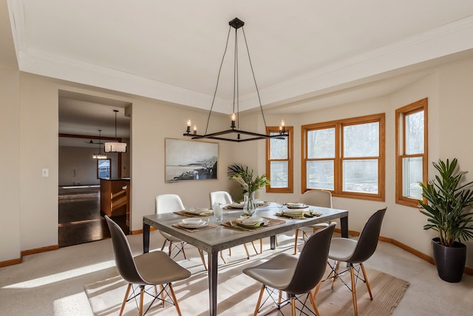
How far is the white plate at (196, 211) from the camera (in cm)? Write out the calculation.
Opposite edges: (185, 211), (212, 211)
Real span ≈ 30.5 cm
Apparent span = 212 − 185 = 27 px
Focal length ≈ 250 px
Depth = focal length × real span ÷ apparent span = 250 × 30.5 ÷ 27 = 282.4 cm
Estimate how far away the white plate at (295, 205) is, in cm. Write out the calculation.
Opposite edges: (287, 205), (306, 205)
Real span ≈ 23.6 cm
Apparent span = 306 − 287 = 19 px
Depth = focal length × real span ÷ apparent span = 250 × 23.6 ÷ 19 = 310.5 cm
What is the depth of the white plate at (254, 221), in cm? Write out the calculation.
Opposite edges: (242, 221), (264, 221)
Real span ≈ 19.4 cm
Apparent span = 264 − 242 = 22 px
Depth = focal length × real span ÷ apparent span = 250 × 19.4 ÷ 22 = 220.5 cm
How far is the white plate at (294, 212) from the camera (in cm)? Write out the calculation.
Opposite edges: (283, 212), (303, 211)
Real span ≈ 22.1 cm
Apparent span = √((303 − 283)² + (212 − 211)²) = 20 px
Depth = focal length × real span ÷ apparent span = 250 × 22.1 ÷ 20 = 276.2 cm
